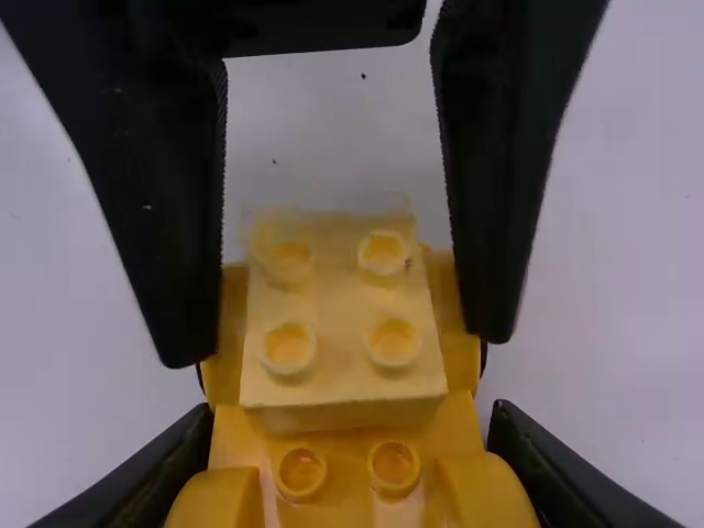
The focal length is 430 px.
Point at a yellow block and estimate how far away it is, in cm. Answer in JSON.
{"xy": [375, 369], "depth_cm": 7.2}
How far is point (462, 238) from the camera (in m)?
0.08
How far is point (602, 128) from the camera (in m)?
0.17
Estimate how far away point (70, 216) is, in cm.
14.8
